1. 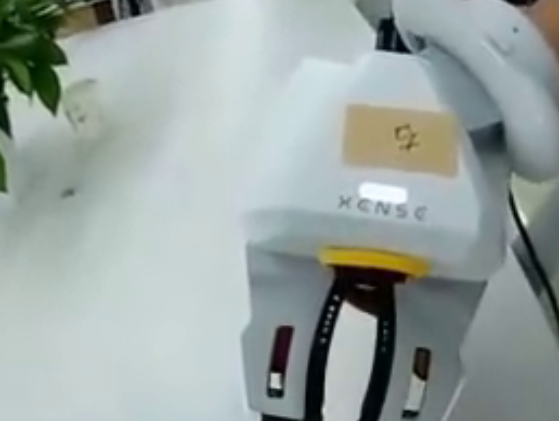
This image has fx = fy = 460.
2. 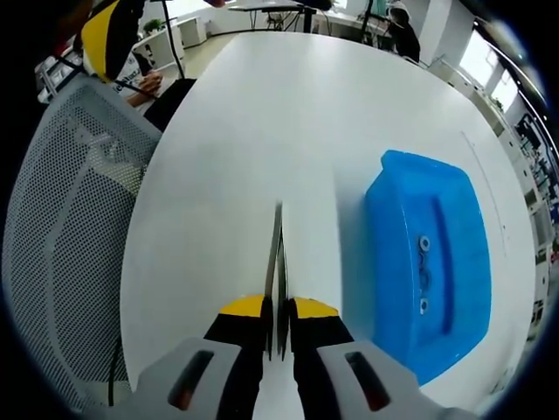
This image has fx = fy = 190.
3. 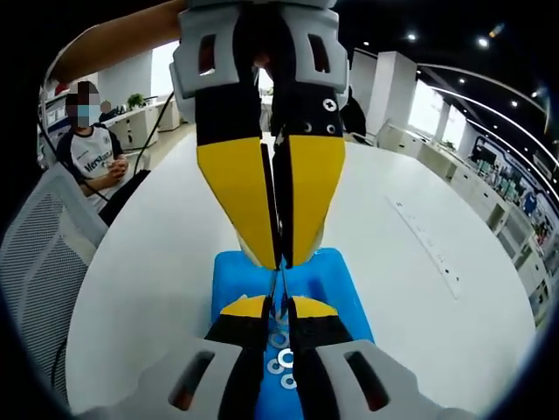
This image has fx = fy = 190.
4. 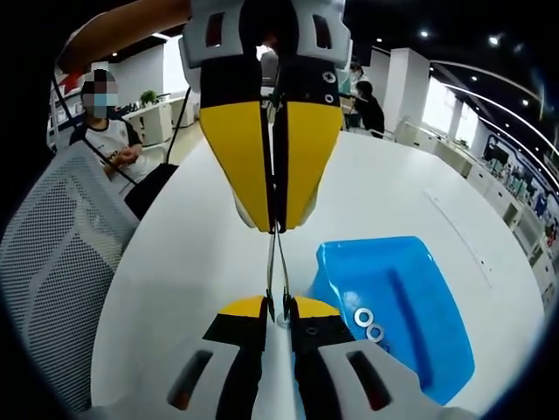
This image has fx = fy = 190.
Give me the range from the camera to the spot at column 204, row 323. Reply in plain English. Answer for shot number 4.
Measured from the camera, the spot at column 204, row 323 is 13.0 cm away.
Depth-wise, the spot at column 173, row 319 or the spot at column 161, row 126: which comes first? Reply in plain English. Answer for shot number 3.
Between the spot at column 173, row 319 and the spot at column 161, row 126, the lens is nearest to the spot at column 173, row 319.
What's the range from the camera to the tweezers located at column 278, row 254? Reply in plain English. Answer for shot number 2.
The estimated depth of the tweezers located at column 278, row 254 from the camera is 13.7 cm.
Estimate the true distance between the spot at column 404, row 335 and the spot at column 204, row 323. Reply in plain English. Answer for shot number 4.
The distance of the spot at column 404, row 335 from the spot at column 204, row 323 is about 18.9 cm.
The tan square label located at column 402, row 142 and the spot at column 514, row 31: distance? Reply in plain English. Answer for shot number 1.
The actual distance between the tan square label located at column 402, row 142 and the spot at column 514, row 31 is close to 3.9 cm.
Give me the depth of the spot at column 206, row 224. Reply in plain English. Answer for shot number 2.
From where the picture was taken, the spot at column 206, row 224 is about 14.4 cm away.
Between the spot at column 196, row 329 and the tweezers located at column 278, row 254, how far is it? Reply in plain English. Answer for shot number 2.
The Euclidean distance from the tweezers located at column 278, row 254 to the spot at column 196, row 329 measures 9.0 cm.
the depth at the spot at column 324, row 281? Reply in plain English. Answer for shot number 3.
The camera sees the spot at column 324, row 281 at a depth of 19.4 cm.
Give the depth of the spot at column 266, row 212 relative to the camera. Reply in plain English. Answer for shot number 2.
The spot at column 266, row 212 appears at a camera distance of 14.9 cm.
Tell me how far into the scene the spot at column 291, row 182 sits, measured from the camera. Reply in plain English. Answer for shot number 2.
The image puts the spot at column 291, row 182 at a depth of 16.1 cm.
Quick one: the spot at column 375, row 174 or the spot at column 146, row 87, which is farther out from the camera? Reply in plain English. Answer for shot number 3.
Between the spot at column 375, row 174 and the spot at column 146, row 87, the one that lies farther from the camera is the spot at column 146, row 87.
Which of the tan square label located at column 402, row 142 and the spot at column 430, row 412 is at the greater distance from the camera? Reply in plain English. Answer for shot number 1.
Of the two, the tan square label located at column 402, row 142 and the spot at column 430, row 412, the farther is the spot at column 430, row 412.
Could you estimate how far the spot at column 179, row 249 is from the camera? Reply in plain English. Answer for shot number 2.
The distance between the lens and the spot at column 179, row 249 is 13.5 cm.
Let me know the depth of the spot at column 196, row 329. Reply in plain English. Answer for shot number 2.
The camera is separated from the spot at column 196, row 329 by 11.1 cm.
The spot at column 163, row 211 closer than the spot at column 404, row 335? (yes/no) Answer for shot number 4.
No.
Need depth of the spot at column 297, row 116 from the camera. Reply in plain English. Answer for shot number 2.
Judging by eye, the spot at column 297, row 116 is 19.7 cm from the camera.
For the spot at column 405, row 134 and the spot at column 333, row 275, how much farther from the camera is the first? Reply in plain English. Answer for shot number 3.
Seen from the camera, the spot at column 405, row 134 lies further off than the spot at column 333, row 275 by about 225.1 cm.
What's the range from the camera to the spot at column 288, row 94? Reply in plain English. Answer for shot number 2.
The range from the camera to the spot at column 288, row 94 is 21.6 cm.
